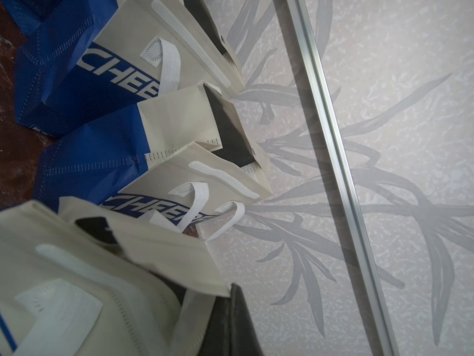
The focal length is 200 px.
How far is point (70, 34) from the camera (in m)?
0.239
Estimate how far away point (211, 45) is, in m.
0.254
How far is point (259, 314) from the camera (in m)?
0.591
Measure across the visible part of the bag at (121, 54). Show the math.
Actual span ≈ 28.5 cm
Edge pixels: (15, 79), (218, 32)
Span in the image = √((218 − 15)² + (79 − 32)²) = 208 px
